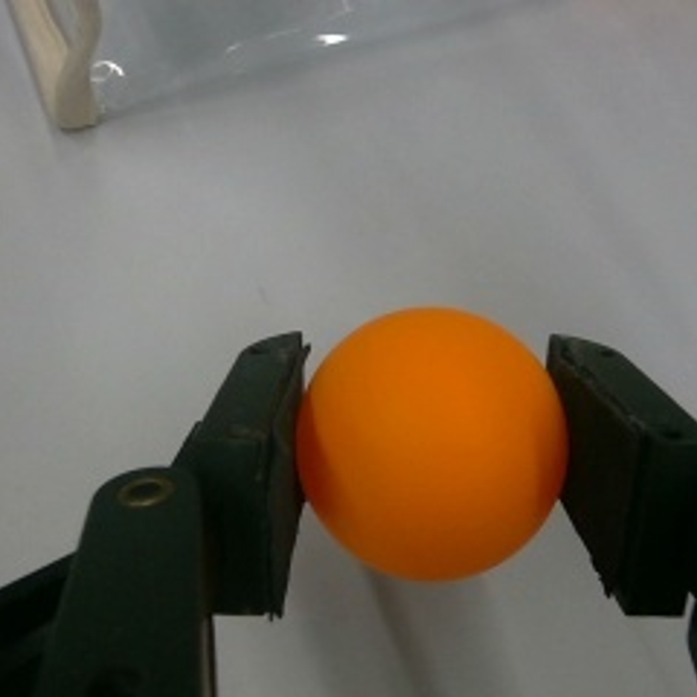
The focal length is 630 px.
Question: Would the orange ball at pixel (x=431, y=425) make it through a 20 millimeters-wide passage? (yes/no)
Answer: no

